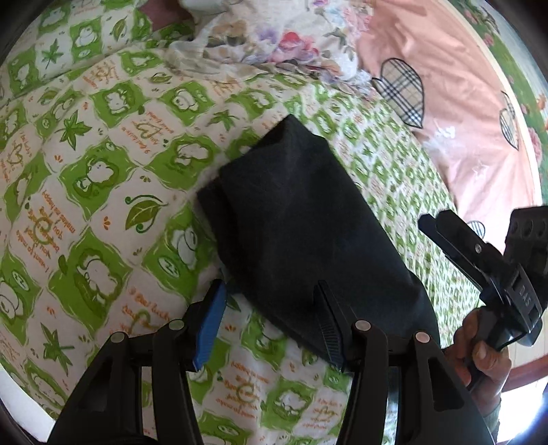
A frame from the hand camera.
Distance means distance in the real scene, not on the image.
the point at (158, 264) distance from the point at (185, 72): 17.1 centimeters
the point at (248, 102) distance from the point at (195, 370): 19.5 centimeters
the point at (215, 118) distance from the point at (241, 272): 11.4 centimeters
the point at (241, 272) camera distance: 11.7 centimeters
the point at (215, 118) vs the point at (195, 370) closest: the point at (195, 370)
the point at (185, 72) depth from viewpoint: 14.3 centimeters
